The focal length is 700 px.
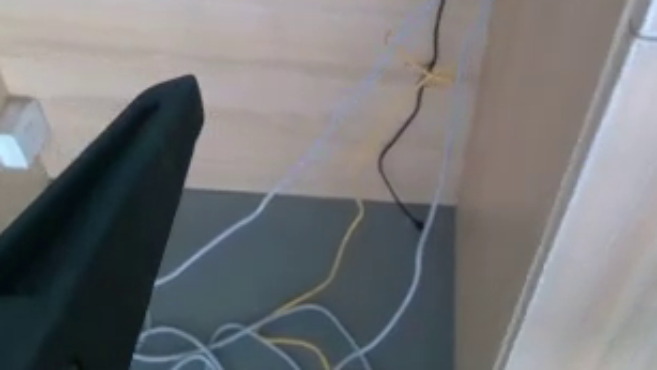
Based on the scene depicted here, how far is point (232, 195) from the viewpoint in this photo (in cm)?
135.7

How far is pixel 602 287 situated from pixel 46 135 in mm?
1009

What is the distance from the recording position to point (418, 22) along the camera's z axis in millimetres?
1009

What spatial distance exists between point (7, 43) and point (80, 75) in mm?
110

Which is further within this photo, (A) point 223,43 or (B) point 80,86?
(B) point 80,86

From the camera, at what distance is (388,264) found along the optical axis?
4.102 ft

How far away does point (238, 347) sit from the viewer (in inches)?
46.94

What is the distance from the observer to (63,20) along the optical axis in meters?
1.110

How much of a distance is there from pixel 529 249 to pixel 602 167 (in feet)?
0.577

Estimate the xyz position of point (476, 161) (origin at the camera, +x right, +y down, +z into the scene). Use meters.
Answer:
(0.214, -0.032, 1.023)

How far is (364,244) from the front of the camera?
1272 mm

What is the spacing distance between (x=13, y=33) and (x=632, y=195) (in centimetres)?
98.5

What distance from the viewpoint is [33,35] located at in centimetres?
114.0

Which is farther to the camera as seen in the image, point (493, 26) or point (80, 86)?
point (80, 86)

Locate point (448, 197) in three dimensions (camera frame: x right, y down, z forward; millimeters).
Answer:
(220, 25, 1297)

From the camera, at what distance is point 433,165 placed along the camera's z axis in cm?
124.5

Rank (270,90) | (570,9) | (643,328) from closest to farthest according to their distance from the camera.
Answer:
(570,9) < (643,328) < (270,90)

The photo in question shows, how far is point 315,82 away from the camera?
1.129 m

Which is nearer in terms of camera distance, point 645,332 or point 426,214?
point 645,332

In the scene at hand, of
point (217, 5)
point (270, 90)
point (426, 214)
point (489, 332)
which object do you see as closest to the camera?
point (489, 332)

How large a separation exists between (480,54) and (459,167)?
25.9 cm

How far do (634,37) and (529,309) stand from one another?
0.301m

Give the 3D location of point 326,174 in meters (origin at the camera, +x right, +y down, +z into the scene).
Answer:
(0.002, -0.018, 1.297)
